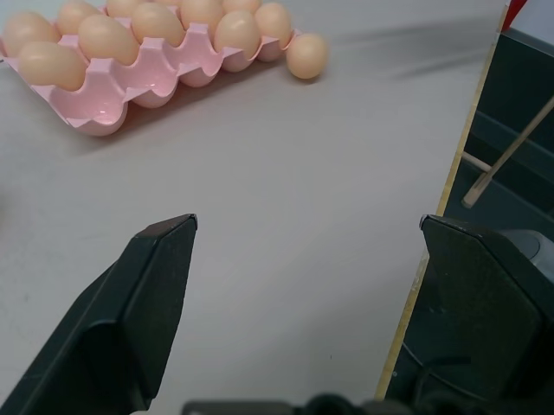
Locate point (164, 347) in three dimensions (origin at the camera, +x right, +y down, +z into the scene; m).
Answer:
(-0.025, 0.031, 0.075)

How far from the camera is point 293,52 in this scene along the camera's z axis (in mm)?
304

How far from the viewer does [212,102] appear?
28.3cm

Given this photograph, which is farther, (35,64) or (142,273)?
(35,64)

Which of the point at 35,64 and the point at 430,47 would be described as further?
the point at 430,47

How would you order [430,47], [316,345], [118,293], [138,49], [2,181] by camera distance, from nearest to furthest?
1. [118,293]
2. [316,345]
3. [2,181]
4. [138,49]
5. [430,47]

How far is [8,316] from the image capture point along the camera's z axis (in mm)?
164

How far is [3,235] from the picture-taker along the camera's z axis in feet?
0.62

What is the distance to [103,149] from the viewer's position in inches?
9.40

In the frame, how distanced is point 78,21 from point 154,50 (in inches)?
2.62

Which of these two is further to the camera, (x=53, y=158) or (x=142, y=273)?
(x=53, y=158)

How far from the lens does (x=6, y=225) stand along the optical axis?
194 millimetres

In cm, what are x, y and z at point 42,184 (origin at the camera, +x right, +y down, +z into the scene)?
(-15.0, -1.5, 21.5)

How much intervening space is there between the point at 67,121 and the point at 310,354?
0.675 feet

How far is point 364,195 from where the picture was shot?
238mm

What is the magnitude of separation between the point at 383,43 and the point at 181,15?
0.22 m

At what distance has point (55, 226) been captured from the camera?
19.7cm

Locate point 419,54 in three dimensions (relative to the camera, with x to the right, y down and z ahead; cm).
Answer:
(15.9, -17.3, 37.9)

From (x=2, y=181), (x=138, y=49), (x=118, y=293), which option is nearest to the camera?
(x=118, y=293)

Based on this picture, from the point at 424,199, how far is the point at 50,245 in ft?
0.79

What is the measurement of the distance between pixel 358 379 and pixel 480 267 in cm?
11.1

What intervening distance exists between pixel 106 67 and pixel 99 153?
65 millimetres

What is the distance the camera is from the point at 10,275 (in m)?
0.18
